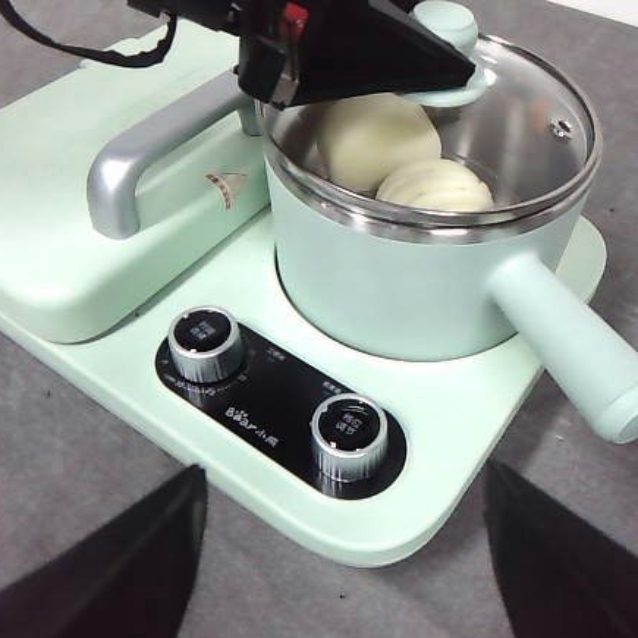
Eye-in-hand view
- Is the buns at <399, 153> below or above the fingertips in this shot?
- In the shot, the buns at <399, 153> is above the fingertips.
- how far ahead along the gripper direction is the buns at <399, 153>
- 0.244 metres along the approach axis.
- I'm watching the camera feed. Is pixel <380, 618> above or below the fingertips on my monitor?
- In the photo, pixel <380, 618> is below the fingertips.
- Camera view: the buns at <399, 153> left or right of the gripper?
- Right, that's it.
